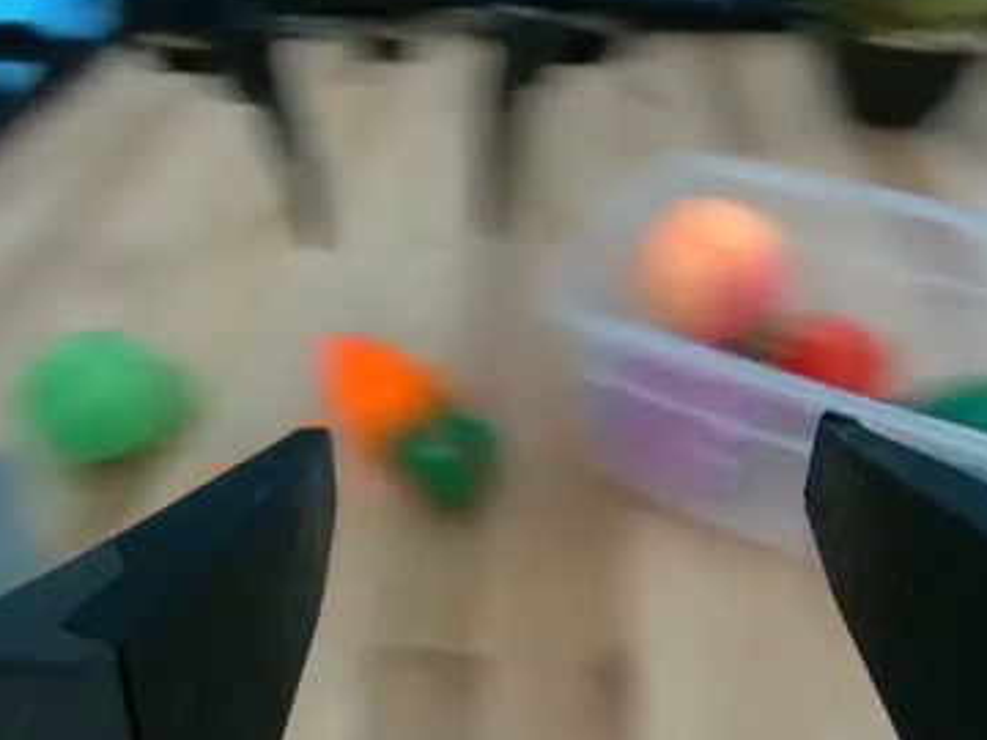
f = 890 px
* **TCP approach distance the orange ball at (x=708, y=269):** 19.6cm
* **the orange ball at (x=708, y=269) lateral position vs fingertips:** right 6.7cm
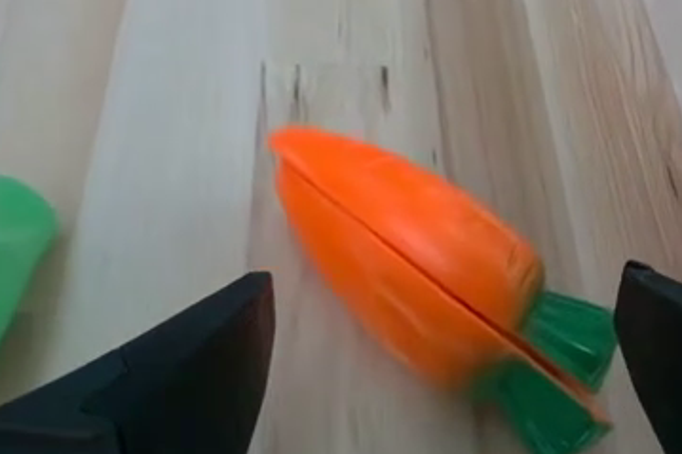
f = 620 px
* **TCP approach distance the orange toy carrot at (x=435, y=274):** 1.2cm
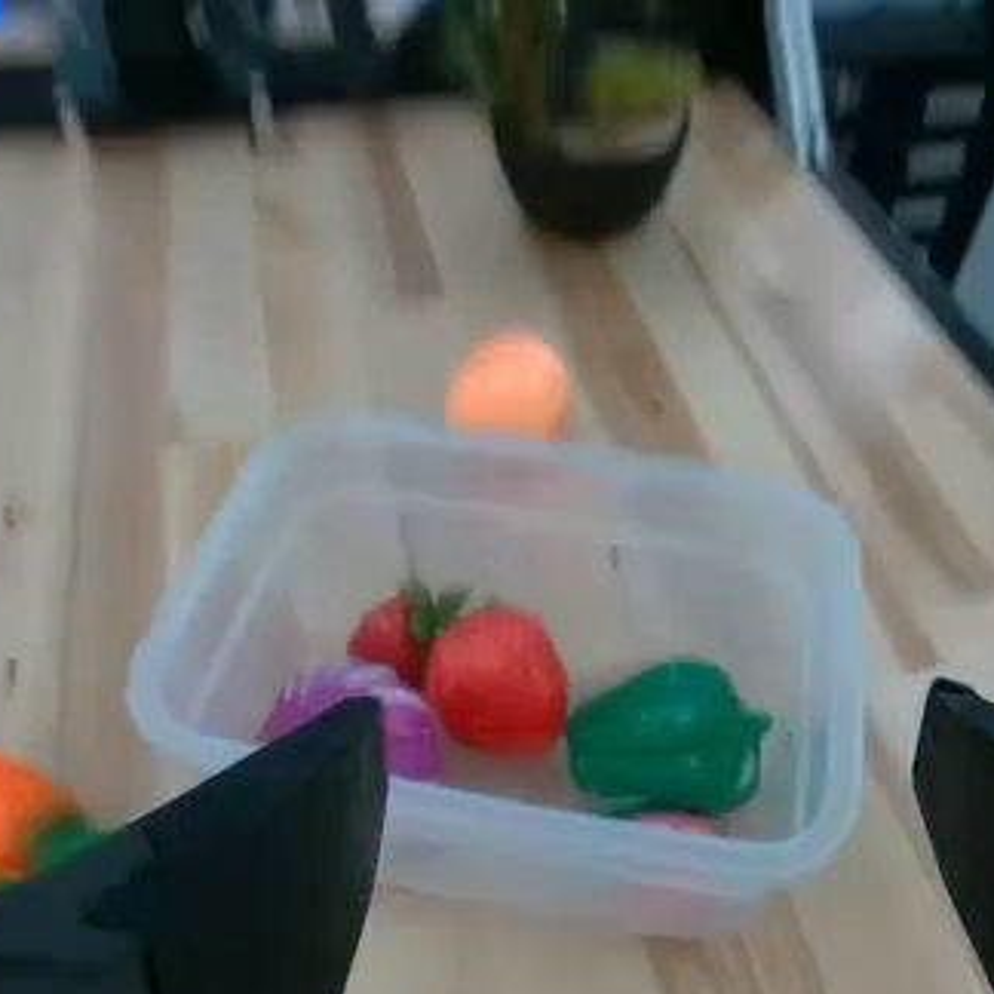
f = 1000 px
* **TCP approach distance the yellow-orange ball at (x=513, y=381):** 28.4cm
